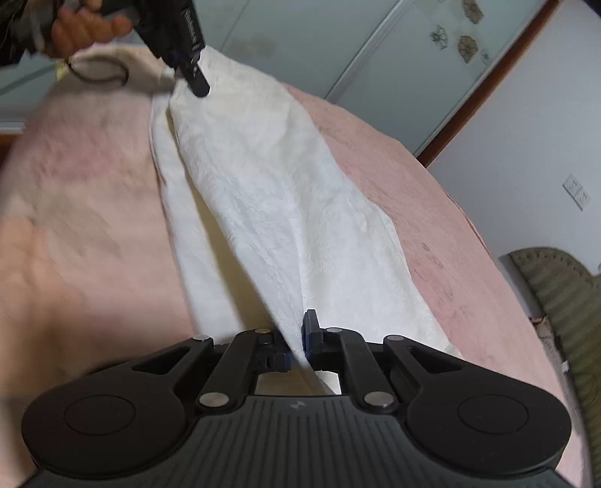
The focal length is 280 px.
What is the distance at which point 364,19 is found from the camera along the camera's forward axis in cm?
73.0

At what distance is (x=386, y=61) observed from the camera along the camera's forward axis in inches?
36.69

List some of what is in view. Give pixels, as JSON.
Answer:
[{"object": "white pants", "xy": [285, 210]}, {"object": "pink bed cover", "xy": [413, 210]}]

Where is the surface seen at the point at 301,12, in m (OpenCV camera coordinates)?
(0.002, -0.770, 0.652)

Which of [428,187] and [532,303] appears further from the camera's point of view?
[532,303]

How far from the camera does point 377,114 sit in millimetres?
1189

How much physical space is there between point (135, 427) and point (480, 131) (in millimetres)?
1641

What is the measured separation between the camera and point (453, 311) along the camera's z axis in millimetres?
271

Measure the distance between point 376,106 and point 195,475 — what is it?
137.4 cm

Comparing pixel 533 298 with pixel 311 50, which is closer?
pixel 311 50

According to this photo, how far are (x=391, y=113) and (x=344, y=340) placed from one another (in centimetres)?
139.6

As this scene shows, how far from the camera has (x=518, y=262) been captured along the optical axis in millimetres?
1027

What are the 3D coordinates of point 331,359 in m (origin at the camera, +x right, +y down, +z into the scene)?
(0.011, 0.038, 0.095)

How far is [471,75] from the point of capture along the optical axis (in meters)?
1.099

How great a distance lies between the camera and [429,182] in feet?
1.733

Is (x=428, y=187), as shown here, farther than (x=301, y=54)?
No

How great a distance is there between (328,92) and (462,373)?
114.8 centimetres

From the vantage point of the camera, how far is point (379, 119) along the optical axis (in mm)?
1229
